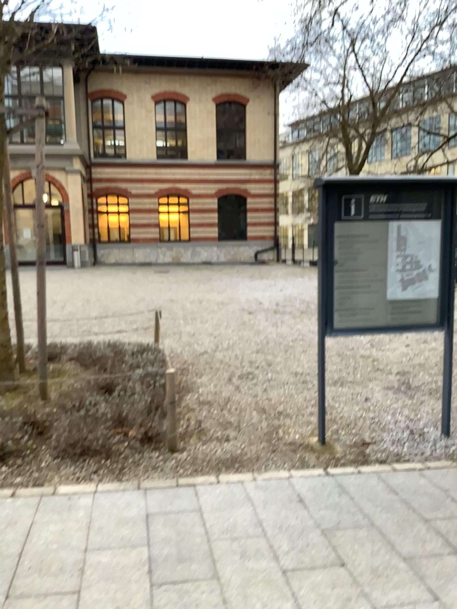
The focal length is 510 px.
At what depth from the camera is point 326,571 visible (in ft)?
7.66

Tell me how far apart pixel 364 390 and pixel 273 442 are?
1.42 meters

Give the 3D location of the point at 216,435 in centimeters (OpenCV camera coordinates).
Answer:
(-8, 106, 392)

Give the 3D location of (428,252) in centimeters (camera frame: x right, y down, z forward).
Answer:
(152, -35, 386)

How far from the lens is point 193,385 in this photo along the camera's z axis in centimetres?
495

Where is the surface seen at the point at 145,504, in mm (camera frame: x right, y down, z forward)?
(-469, 1176, 2900)

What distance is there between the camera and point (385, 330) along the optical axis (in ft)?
12.8

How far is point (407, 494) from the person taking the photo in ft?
10.1

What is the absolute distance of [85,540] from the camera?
8.30 feet

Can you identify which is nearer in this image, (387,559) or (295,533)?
(387,559)

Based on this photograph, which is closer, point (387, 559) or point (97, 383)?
point (387, 559)

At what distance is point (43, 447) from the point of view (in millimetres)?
3590

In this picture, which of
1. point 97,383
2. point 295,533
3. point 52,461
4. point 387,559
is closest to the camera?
point 387,559

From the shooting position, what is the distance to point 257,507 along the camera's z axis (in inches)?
114

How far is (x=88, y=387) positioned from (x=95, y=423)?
2.45ft

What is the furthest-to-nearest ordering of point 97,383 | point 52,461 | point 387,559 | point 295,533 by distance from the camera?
point 97,383 > point 52,461 > point 295,533 > point 387,559

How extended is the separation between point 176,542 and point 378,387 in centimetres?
292

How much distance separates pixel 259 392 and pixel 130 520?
2270mm

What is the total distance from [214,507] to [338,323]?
5.27 feet

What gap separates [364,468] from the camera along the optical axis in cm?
347

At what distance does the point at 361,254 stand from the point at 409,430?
1.47 m

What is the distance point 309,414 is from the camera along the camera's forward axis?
14.4 feet
